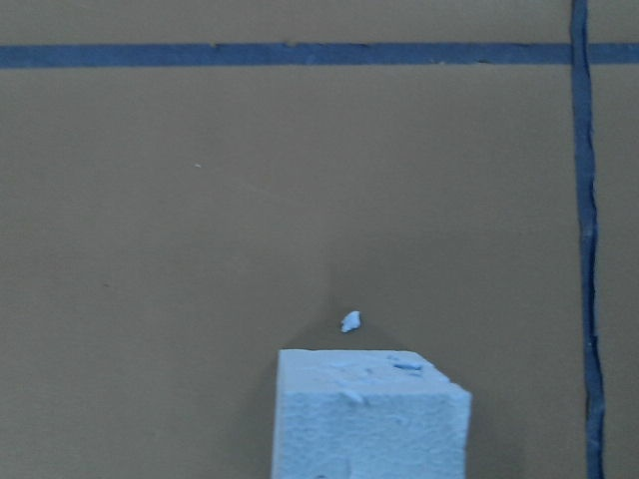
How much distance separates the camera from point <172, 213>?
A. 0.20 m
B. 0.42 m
A

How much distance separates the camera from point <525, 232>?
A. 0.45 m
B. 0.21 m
B

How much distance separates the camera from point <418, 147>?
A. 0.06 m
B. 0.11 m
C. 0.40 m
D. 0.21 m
D

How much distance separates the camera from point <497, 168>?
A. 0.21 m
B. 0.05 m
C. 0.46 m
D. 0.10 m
A

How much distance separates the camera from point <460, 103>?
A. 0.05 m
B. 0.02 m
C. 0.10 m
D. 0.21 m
D

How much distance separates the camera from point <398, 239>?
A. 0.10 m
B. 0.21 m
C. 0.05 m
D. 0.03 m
B

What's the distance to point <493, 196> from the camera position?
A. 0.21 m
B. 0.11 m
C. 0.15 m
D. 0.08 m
A

